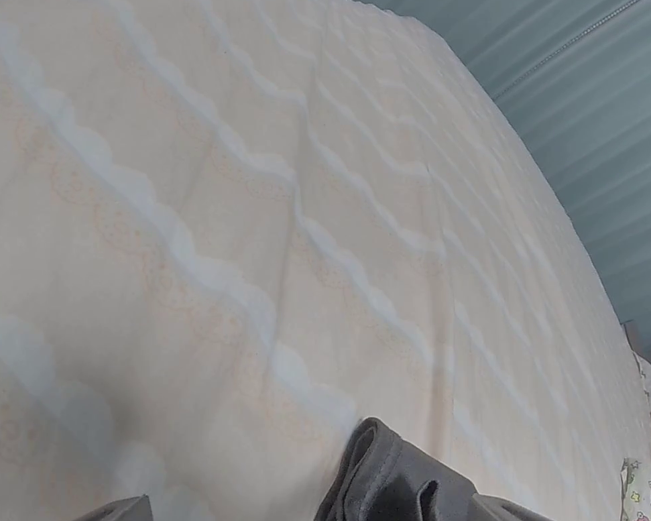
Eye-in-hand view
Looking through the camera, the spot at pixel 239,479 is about 11 cm away.
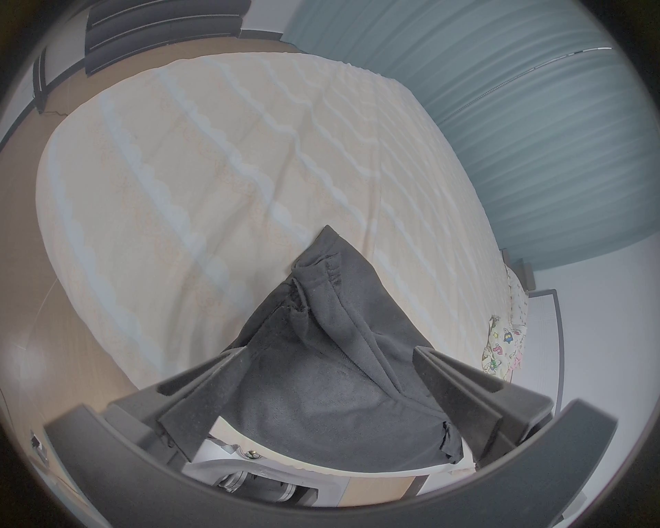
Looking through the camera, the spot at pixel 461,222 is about 48 cm away.
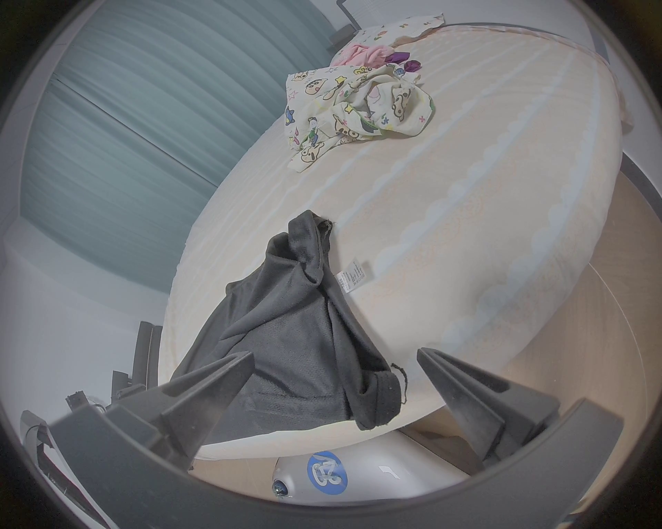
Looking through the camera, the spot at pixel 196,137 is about 102 cm away.
